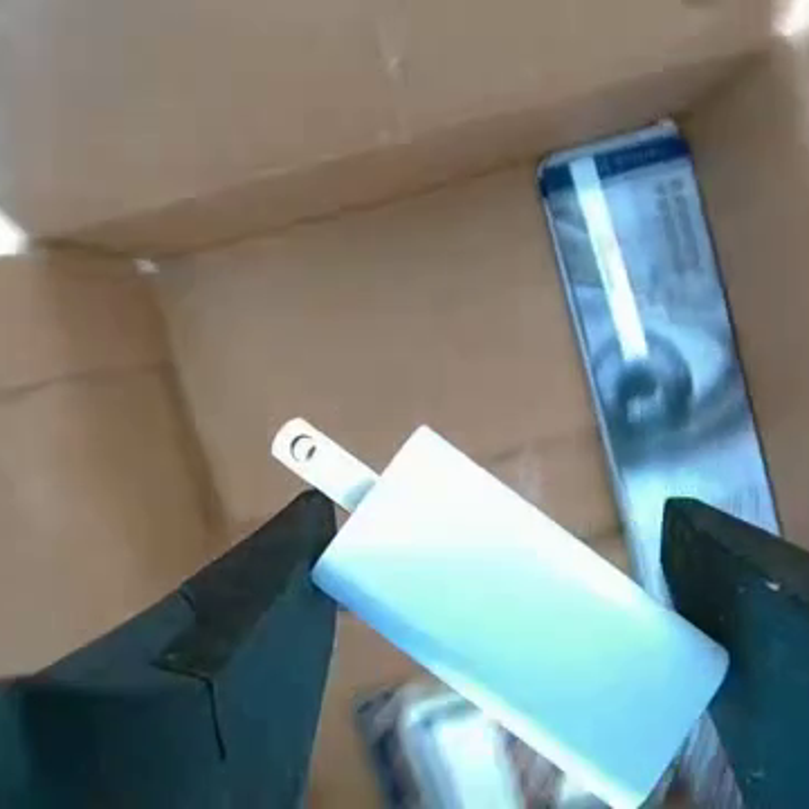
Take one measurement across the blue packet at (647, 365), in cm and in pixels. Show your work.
True size: about 5.6 cm
Edge pixels: (590, 380), (734, 344)
Size in pixels = sqrt((734 - 590)^2 + (380 - 344)^2) = 148 px
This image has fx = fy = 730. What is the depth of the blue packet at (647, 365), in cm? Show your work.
Depth = focal length * true size / size in pixels = 730 * 5.6 / 148 = 27.6 cm
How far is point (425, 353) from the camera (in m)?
0.297
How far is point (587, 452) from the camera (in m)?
0.300
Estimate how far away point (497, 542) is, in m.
0.087
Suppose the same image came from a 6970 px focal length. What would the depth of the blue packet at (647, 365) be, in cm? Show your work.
Depth = focal length * true size / size in pixels = 6970 * 5.6 / 148 = 263.7 cm
